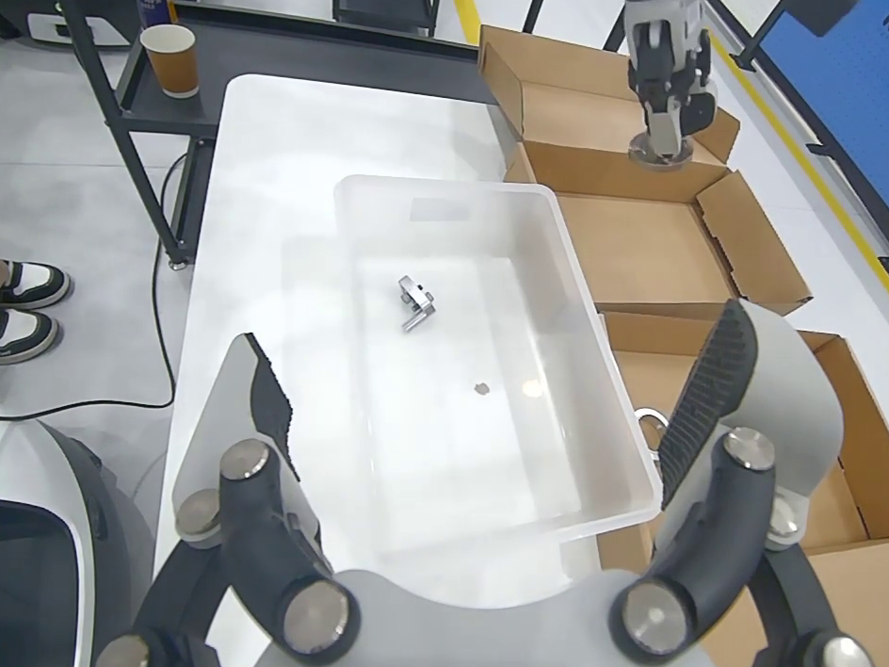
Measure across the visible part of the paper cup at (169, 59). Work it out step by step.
Real span ≈ 10.9 cm
Endpoints: (166, 25), (173, 97)
Span in the image = sqrt((173 - 166)^2 + (97 - 25)^2) = 72 px
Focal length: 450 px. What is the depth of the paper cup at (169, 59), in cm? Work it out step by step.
Depth = focal length * real span / span in the image = 450 * 10.9 / 72 = 68.1 cm
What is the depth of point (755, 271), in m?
0.546
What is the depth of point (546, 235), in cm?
41.1
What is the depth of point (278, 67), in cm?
79.9
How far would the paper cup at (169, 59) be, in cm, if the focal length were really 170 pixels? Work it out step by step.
Depth = focal length * real span / span in the image = 170 * 10.9 / 72 = 25.7 cm
